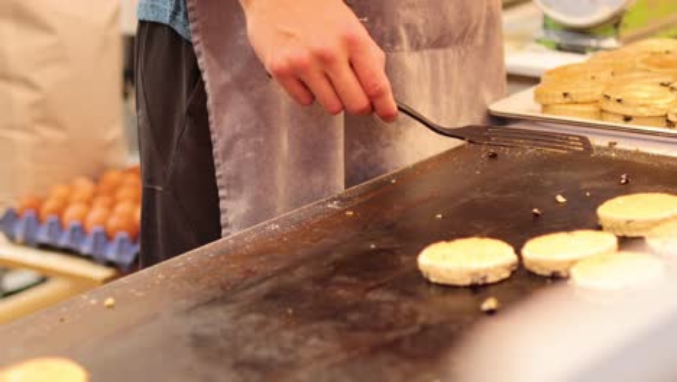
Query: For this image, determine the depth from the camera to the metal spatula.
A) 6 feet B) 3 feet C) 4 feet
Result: A
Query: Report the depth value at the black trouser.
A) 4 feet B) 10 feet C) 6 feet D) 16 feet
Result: C
